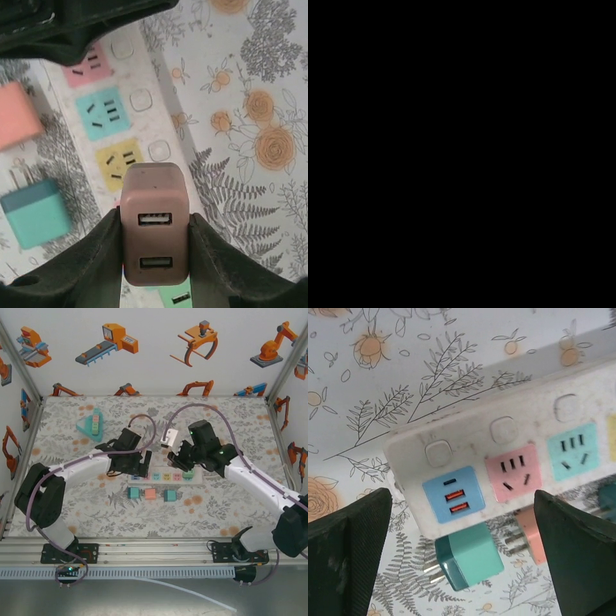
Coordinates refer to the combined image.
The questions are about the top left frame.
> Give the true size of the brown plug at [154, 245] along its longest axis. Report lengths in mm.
50 millimetres
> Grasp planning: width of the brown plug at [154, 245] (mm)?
25 millimetres
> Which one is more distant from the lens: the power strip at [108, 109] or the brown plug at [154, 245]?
The power strip
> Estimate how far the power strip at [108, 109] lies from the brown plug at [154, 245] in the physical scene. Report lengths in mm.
158 millimetres
